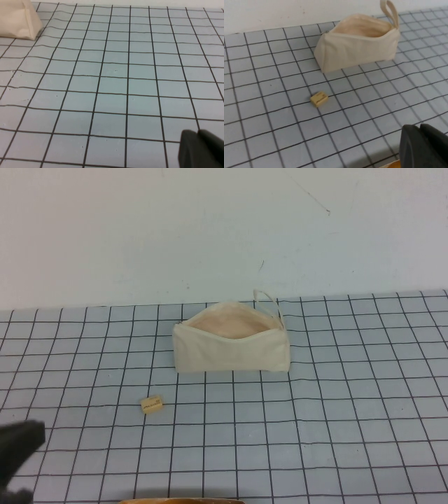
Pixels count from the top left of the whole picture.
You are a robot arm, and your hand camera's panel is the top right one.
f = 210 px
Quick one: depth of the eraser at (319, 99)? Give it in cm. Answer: 45
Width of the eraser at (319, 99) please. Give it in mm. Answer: 27
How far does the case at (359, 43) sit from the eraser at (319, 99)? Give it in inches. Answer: 6
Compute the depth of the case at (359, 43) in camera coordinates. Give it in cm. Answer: 46
